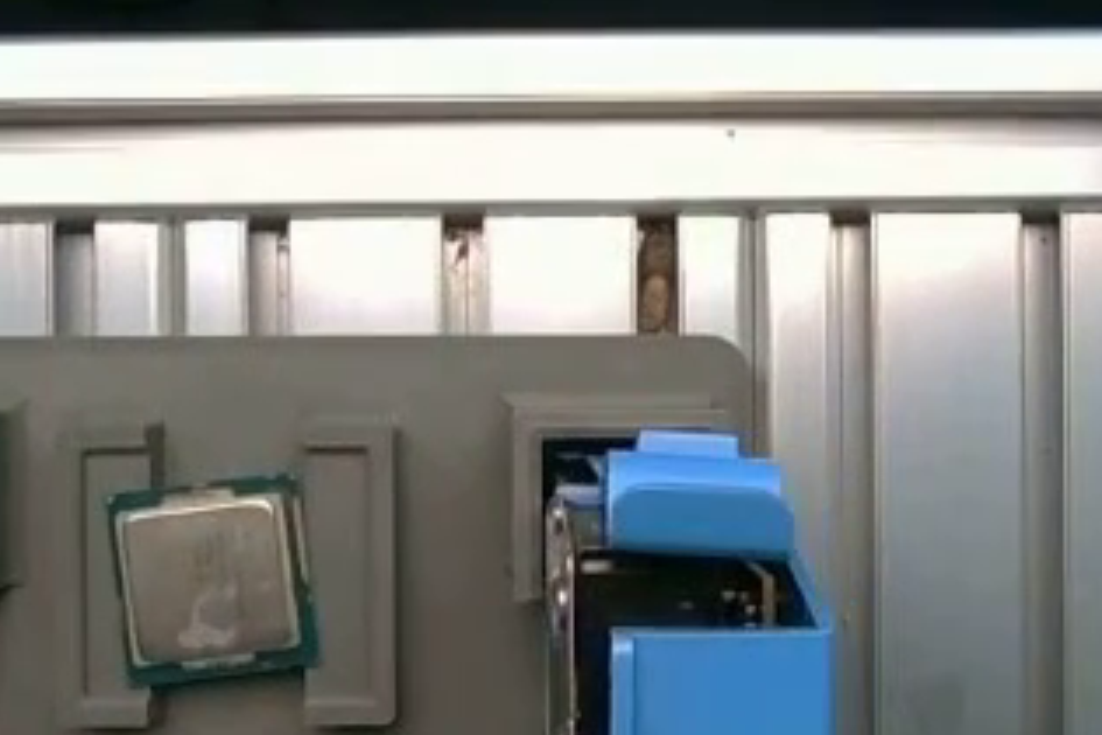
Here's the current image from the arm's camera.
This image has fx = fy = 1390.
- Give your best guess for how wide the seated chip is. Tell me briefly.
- Width-wise, the seated chip comes in at 3.5 centimeters.
